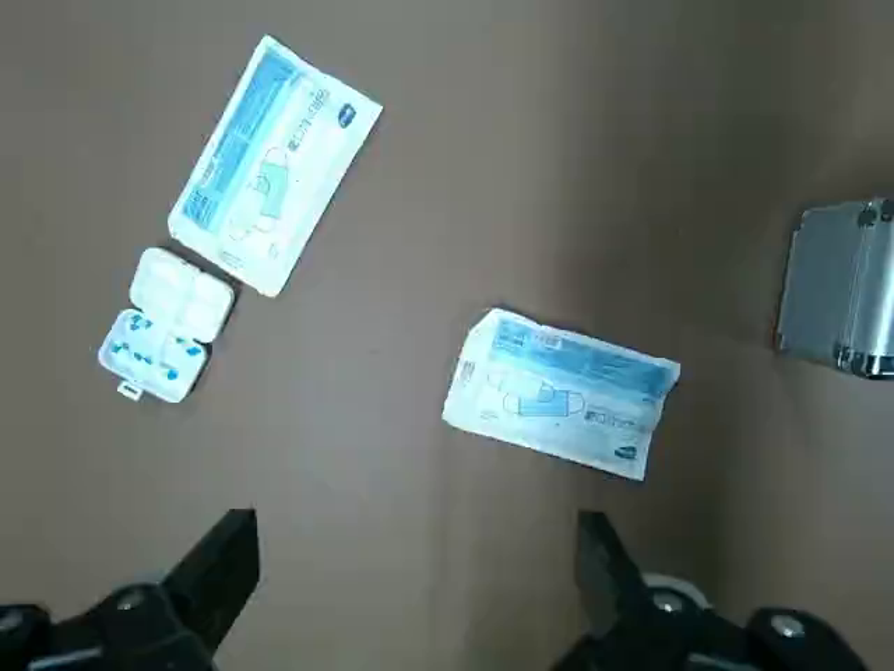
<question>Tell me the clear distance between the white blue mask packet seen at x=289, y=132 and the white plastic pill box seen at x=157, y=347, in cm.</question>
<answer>1.0</answer>
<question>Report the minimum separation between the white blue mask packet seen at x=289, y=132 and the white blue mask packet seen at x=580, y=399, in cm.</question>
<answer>20.8</answer>
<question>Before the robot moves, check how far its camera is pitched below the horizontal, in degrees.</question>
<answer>82</answer>
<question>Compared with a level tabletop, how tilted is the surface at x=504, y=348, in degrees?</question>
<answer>2</answer>
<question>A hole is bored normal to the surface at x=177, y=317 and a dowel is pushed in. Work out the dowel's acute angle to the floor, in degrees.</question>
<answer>85</answer>
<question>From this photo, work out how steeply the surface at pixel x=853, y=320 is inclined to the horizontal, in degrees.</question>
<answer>88</answer>
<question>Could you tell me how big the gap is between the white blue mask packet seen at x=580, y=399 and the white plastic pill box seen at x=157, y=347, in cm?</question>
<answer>26.3</answer>
